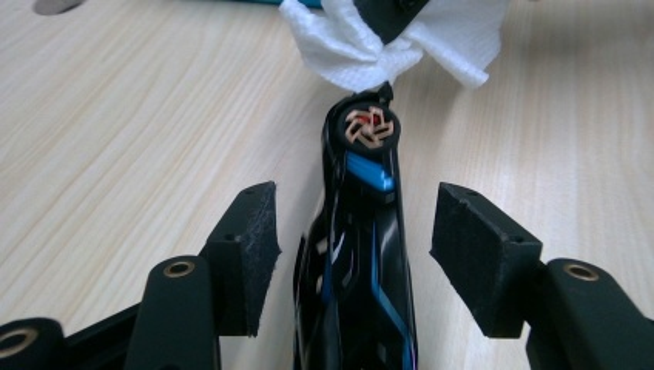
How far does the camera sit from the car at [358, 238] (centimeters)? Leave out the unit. 8.5
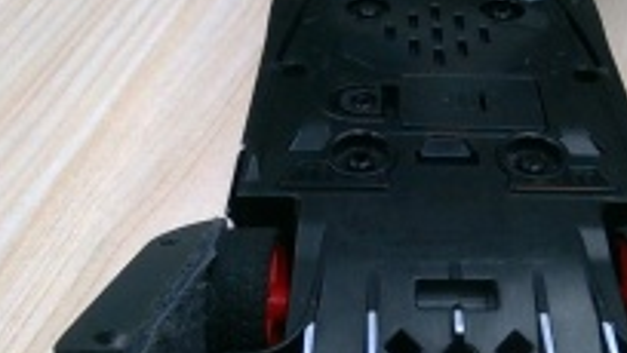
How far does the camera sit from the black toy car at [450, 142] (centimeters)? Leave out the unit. 9.6
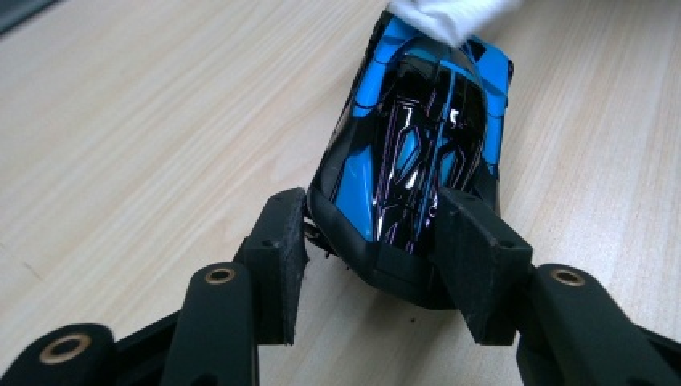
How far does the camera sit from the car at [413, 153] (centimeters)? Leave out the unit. 10.1
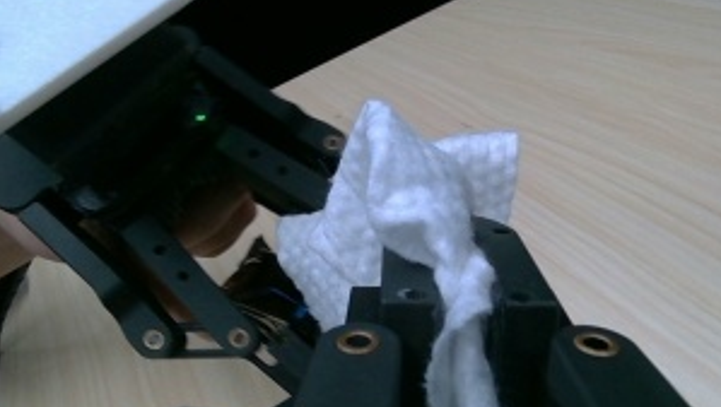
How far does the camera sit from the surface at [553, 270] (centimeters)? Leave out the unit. 25.9
